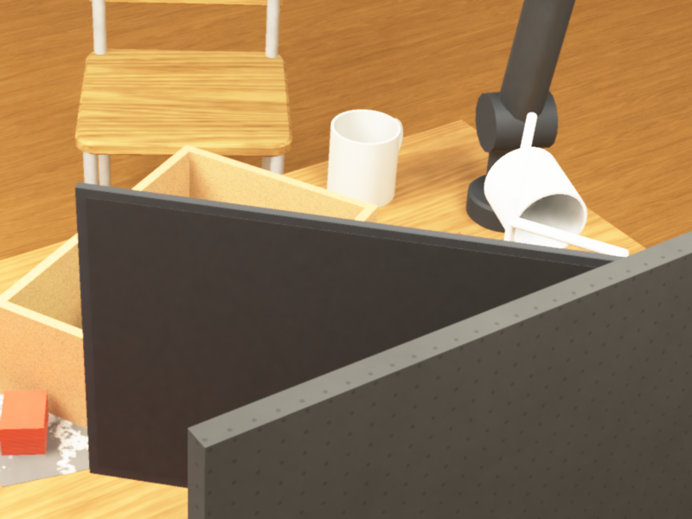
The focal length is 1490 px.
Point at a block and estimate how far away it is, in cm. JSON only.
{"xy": [24, 422], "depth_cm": 151.2}
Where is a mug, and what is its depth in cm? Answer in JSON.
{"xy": [363, 160], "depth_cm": 190.3}
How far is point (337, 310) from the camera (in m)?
1.245
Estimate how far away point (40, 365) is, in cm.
154.6
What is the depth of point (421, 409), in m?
0.958
